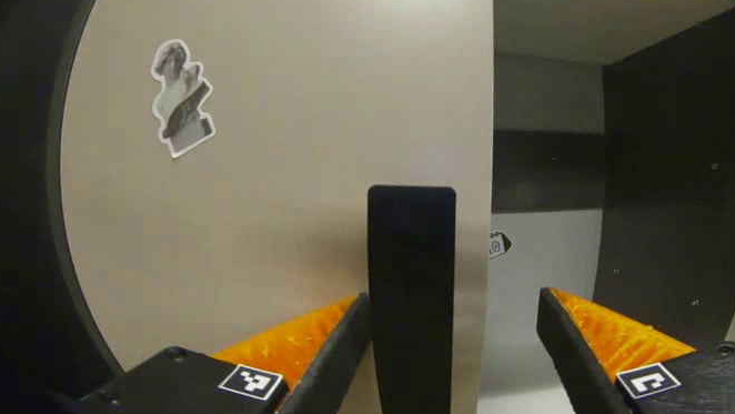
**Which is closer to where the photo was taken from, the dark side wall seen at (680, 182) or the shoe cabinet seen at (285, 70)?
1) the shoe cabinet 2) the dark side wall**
1

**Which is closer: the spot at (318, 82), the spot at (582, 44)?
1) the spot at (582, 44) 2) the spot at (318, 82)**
2

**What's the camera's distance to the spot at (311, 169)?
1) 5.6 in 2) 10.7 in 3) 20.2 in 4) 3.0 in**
1

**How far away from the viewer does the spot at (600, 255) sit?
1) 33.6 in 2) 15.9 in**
2

